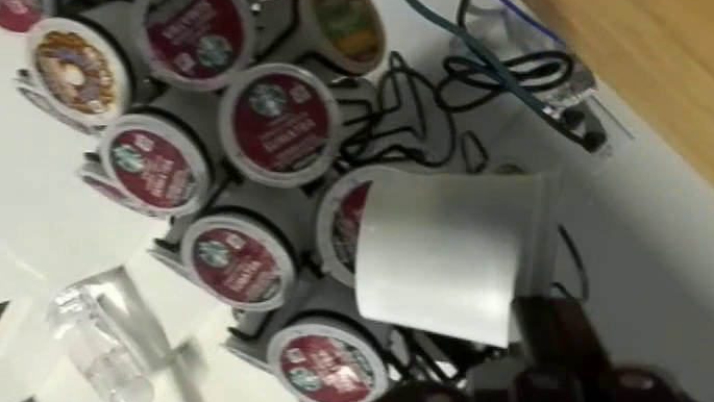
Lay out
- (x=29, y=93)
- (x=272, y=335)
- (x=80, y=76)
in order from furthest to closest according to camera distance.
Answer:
(x=29, y=93) → (x=80, y=76) → (x=272, y=335)

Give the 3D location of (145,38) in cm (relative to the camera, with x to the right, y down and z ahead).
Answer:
(-8.7, -6.7, 33.0)

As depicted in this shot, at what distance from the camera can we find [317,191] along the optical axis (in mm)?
327

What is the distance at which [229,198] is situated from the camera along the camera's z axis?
1.072 feet

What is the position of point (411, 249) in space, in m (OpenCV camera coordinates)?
(0.013, 0.011, 0.177)

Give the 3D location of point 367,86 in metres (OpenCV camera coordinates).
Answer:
(0.005, -0.052, 0.361)

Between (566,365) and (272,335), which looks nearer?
(566,365)

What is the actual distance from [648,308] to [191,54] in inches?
32.35

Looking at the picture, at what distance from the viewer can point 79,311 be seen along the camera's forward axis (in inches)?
29.82

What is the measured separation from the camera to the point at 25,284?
68.5 cm

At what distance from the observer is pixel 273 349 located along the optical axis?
31.2cm

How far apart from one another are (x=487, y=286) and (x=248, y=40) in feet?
0.682

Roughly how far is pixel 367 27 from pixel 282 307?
14.1 cm

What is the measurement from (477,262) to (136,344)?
68.5cm

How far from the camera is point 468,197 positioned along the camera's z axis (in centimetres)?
17.7

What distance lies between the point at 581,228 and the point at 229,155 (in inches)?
31.25

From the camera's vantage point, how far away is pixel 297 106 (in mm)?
322

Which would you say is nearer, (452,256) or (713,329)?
(452,256)

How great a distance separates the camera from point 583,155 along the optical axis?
100.9 cm

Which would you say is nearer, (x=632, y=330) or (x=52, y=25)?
(x=52, y=25)

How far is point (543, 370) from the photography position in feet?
0.413

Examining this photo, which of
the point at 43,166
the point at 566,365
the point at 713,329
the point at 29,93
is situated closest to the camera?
the point at 566,365

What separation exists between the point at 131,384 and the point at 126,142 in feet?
1.611
